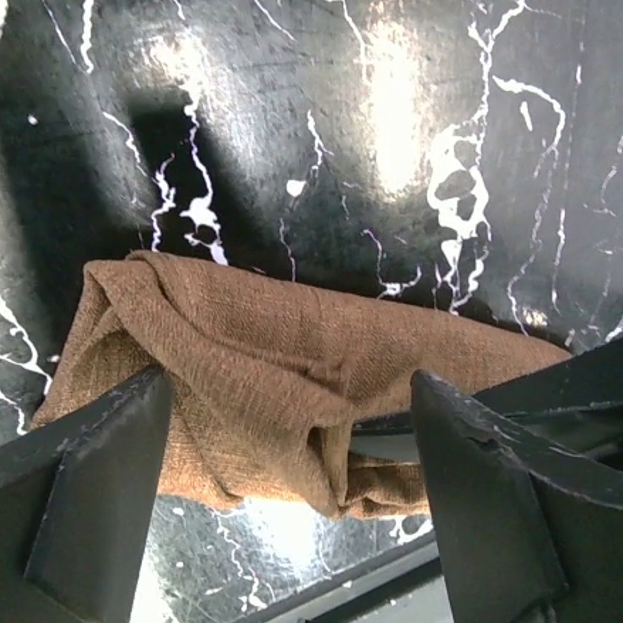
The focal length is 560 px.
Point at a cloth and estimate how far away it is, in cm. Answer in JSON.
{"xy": [276, 362], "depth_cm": 15.9}
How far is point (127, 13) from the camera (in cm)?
13.8
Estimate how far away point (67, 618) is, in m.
0.083
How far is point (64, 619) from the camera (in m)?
0.082
